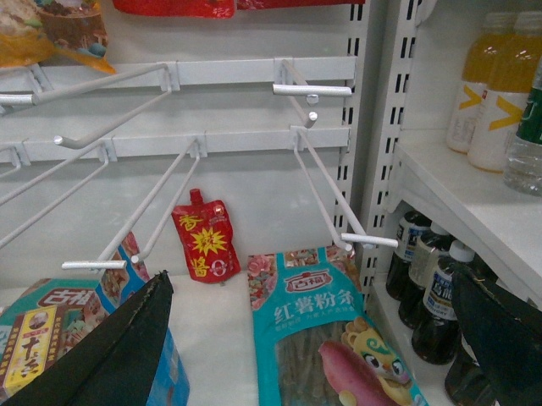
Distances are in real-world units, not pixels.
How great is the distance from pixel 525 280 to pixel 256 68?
37.4 centimetres

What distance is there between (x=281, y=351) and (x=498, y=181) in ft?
1.170

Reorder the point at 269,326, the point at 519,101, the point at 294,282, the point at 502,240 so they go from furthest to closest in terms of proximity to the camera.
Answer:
the point at 294,282
the point at 269,326
the point at 519,101
the point at 502,240

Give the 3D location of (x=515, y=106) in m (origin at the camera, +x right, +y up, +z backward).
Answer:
(0.275, 0.125, -0.397)

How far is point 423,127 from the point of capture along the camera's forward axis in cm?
54.2

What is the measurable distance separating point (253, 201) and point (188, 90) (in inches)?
8.03

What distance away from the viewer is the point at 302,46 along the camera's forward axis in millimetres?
459

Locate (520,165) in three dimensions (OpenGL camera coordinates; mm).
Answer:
(275, 55, -390)

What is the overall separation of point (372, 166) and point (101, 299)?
0.458 meters

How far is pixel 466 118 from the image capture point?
48.1 cm

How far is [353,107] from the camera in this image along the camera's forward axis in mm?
527

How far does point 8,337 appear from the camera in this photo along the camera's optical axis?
40.0cm

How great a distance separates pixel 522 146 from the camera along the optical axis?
1.255 ft

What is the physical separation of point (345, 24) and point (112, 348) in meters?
0.499

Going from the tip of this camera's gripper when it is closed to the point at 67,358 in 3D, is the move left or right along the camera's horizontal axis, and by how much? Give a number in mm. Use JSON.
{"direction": "left", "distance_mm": 52}

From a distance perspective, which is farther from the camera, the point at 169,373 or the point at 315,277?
the point at 315,277

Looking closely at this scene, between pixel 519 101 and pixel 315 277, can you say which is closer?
pixel 519 101

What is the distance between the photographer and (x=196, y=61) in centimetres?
43.0

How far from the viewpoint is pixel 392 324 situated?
1.981ft

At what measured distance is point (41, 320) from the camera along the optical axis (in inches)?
16.69

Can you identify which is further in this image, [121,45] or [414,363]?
[414,363]

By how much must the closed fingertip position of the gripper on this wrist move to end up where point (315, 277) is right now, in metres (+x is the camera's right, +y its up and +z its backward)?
(0.050, -0.084, -0.467)

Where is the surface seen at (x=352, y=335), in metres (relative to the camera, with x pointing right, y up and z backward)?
(0.097, -0.164, -0.457)

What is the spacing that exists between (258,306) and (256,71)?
352mm

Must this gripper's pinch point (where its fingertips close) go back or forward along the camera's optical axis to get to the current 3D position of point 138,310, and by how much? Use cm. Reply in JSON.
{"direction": "back", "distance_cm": 2.0}

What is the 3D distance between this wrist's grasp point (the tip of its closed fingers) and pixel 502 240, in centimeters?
29.0

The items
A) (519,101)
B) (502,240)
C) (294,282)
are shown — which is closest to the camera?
(502,240)
